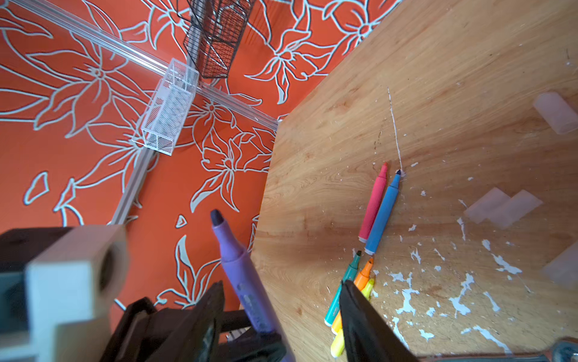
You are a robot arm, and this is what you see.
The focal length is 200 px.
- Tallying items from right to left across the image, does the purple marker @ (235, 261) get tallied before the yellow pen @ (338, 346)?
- no
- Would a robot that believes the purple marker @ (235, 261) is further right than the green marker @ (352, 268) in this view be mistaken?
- yes
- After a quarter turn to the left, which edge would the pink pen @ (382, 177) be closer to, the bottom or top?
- top
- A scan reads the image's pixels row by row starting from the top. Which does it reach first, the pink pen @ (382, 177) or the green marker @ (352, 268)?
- the pink pen
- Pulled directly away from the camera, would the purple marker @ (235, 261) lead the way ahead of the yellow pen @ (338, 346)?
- no
